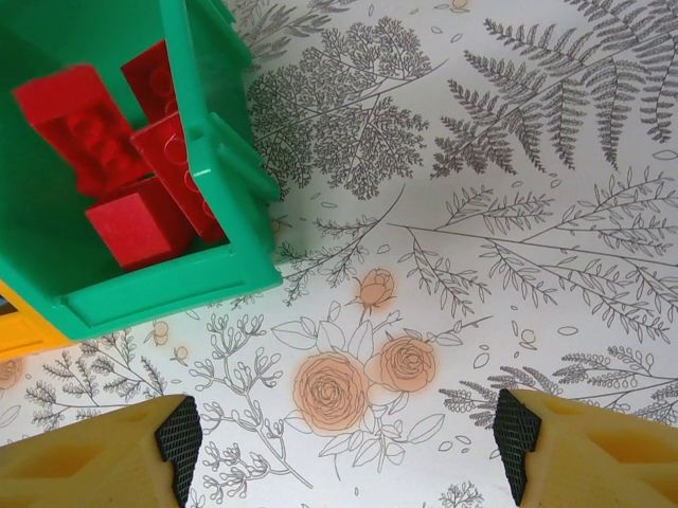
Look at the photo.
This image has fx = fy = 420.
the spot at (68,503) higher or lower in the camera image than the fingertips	Lower
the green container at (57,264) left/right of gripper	Left
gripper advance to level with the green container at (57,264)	11.5 centimetres
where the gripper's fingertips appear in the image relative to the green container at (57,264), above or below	Below
